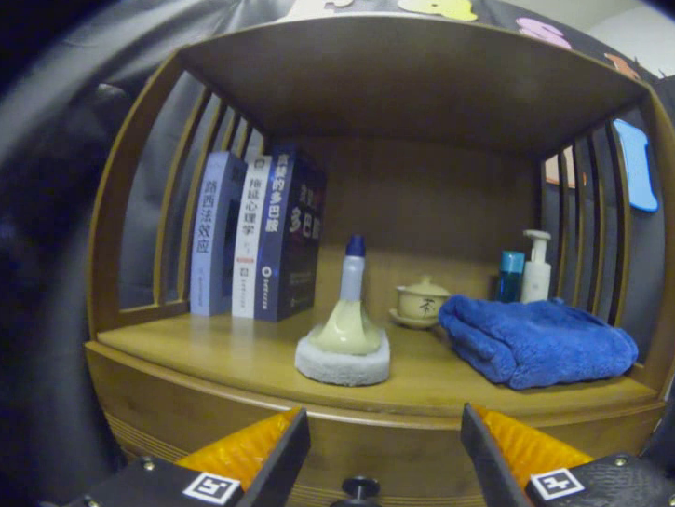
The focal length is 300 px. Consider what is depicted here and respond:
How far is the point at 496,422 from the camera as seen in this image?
4.03 inches

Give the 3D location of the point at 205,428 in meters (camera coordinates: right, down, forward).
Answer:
(-0.104, 0.137, 0.172)

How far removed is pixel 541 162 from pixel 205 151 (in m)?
0.563

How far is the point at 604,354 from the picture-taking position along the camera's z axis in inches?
6.51

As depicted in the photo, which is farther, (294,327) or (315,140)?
(315,140)

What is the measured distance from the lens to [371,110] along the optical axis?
43.7 cm

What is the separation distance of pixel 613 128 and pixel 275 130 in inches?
22.06

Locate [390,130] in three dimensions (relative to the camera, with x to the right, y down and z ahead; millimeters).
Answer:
(83, -255, 498)

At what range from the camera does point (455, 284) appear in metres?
0.495

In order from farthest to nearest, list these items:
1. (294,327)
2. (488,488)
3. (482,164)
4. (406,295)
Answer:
(482,164), (406,295), (294,327), (488,488)

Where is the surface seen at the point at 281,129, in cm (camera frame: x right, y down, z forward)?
(-11.4, -27.4, 53.4)

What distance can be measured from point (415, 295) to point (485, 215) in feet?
0.783

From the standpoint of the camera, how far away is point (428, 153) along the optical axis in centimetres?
52.5

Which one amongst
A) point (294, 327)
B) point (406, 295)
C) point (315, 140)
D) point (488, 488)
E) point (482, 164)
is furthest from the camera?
point (315, 140)

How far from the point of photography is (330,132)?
1.763 feet

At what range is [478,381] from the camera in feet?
0.663

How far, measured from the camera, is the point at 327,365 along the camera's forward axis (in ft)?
0.651

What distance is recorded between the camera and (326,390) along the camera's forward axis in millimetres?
185

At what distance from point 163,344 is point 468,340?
28.4 cm

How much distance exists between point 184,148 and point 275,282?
0.778ft

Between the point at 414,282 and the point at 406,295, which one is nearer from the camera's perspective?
the point at 406,295

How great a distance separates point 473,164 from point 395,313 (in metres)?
0.350

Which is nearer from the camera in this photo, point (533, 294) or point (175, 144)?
point (533, 294)
